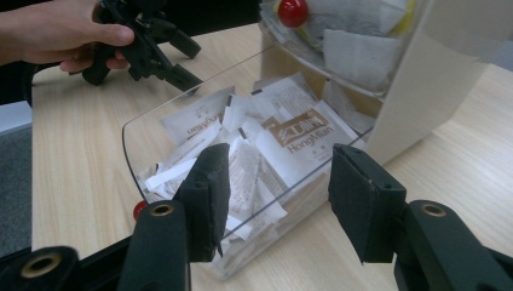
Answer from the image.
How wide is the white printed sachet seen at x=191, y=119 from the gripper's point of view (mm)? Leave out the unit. 23
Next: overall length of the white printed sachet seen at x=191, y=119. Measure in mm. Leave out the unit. 54
